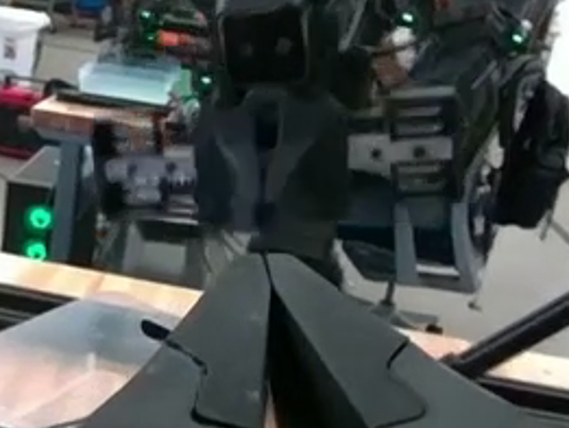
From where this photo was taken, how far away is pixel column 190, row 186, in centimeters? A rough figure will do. It's about 36 cm away.
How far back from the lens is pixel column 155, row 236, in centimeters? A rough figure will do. About 278 cm from the camera.
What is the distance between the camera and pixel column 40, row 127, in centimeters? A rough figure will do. 168 cm.
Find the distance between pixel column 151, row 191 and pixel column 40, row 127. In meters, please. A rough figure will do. ~1.43 m
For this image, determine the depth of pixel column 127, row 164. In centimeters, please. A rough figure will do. Looks like 36 cm.
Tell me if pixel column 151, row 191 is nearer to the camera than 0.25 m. No.
